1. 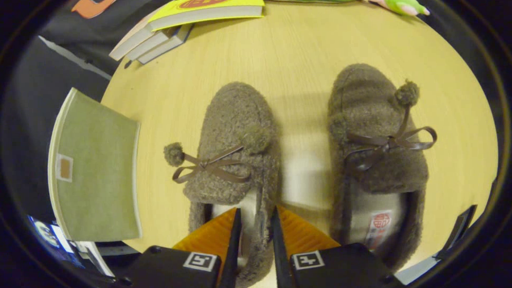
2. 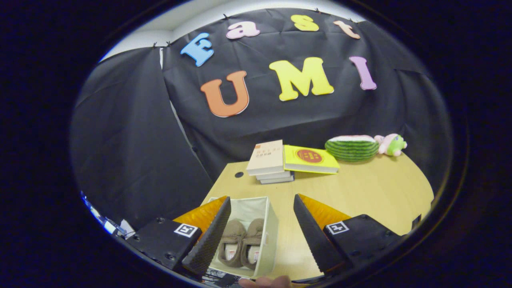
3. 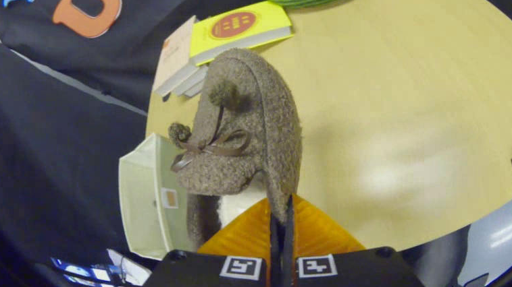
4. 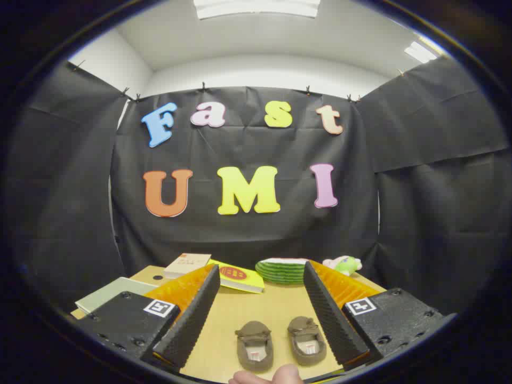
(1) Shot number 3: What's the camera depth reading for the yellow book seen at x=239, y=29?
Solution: approximately 496 mm
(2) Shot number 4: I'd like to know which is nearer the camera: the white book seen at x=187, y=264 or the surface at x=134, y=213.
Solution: the white book seen at x=187, y=264
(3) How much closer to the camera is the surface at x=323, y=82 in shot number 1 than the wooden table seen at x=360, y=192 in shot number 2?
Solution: 177 mm
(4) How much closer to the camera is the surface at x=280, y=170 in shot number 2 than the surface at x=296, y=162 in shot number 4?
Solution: 421 mm
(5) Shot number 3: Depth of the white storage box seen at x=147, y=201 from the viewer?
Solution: approximately 477 mm
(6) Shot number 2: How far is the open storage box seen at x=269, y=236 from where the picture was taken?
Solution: approximately 238 mm
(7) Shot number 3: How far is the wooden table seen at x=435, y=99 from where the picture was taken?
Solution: approximately 253 mm
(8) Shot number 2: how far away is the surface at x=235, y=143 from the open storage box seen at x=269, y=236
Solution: approximately 733 mm
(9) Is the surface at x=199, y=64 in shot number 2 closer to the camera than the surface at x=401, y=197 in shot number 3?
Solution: no
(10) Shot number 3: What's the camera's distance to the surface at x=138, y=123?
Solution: approximately 1107 mm
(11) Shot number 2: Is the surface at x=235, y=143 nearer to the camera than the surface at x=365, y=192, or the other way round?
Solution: the surface at x=365, y=192
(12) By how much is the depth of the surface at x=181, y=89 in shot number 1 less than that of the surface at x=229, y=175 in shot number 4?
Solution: 672 mm
